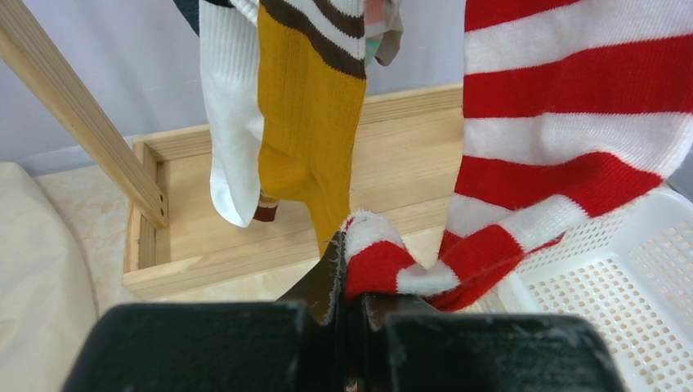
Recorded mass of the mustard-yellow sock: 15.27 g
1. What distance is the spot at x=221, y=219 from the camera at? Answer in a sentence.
It's about 48.7 cm away.
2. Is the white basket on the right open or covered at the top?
The white basket is open at the top.
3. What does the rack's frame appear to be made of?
Light-coloured wood
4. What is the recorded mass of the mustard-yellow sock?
The recorded mass of the mustard-yellow sock is 15.27 g.
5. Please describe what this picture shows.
A dark gripper reaches towards a red and white striped knitted item, beside hanging white and mustard-yellow socks, with a wooden rack and a white perforated basket behind them.
